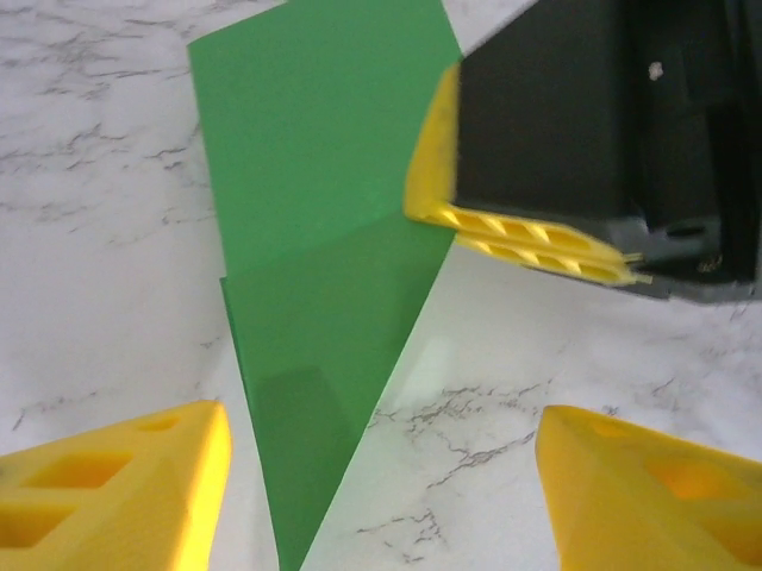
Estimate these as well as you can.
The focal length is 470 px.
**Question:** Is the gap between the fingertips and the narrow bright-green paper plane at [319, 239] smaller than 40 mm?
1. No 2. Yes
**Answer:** 1. No

